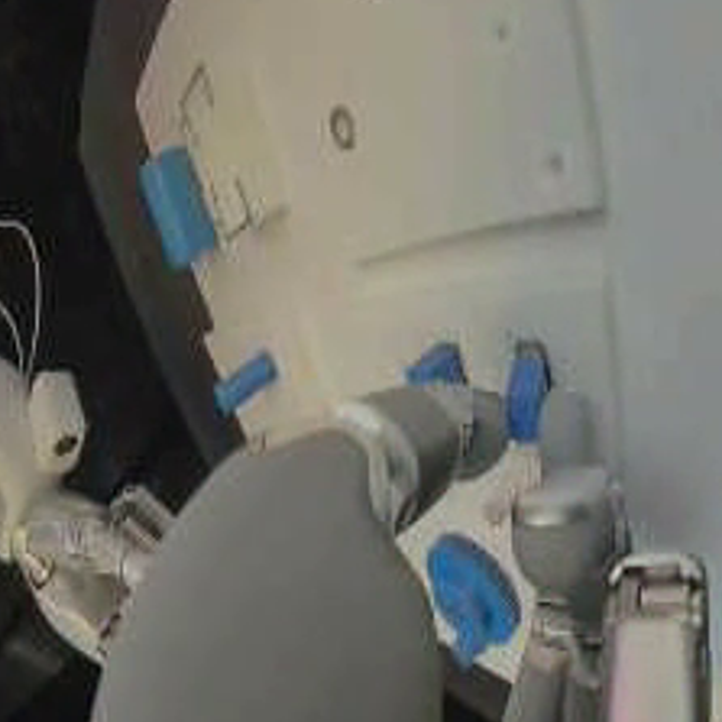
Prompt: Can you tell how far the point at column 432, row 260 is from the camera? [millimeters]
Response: 162 mm

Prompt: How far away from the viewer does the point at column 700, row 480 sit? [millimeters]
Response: 106 mm

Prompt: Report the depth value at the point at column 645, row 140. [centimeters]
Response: 9.4 cm

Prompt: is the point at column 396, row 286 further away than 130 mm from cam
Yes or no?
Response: yes

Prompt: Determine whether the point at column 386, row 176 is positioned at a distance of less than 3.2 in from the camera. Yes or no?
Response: no

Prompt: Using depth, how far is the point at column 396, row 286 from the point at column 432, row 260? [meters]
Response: 0.023 m

